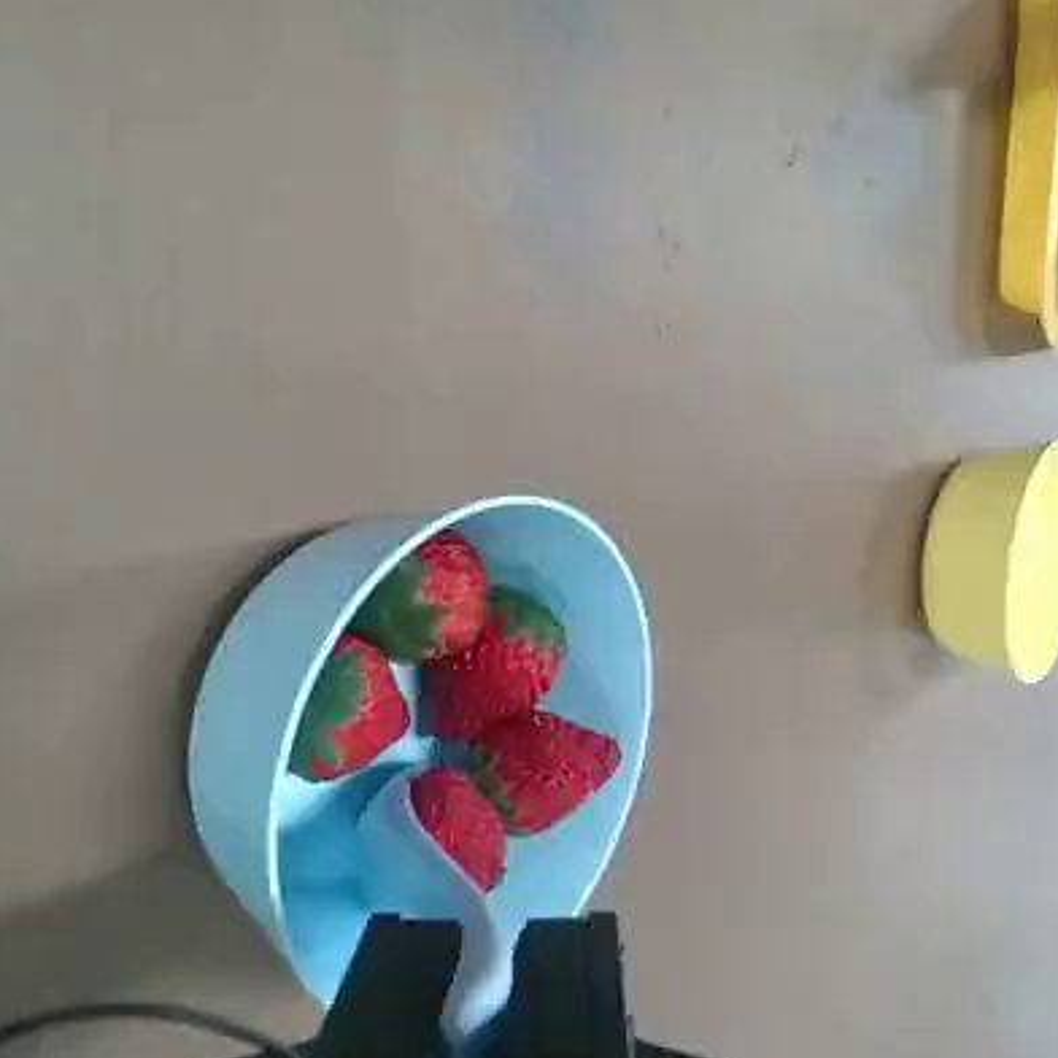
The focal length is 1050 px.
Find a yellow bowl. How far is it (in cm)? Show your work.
Position in the image: (1010, 524)
Edge pixels: (999, 666), (1010, 451)
Size in pixels = sqrt((1010 - 999)**2 + (666 - 451)**2) = 215 px
Actual size ~ 10.0 cm
Distance from the camera = focal length * actual size / size in pixels = 1050 * 10.0 / 215 = 48.8 cm
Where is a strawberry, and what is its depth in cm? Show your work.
Position in the image: (354, 708)
Edge pixels: (325, 777), (385, 656)
Size in pixels = sqrt((385 - 325)**2 + (777 - 656)**2) = 135 px
Actual size ~ 2.8 cm
Distance from the camera = focal length * actual size / size in pixels = 1050 * 2.8 / 135 = 21.8 cm
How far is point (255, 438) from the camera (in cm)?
22.5
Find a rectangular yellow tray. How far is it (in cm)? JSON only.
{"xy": [1040, 282], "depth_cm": 48.6}
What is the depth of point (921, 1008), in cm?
61.8
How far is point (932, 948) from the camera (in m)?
0.612
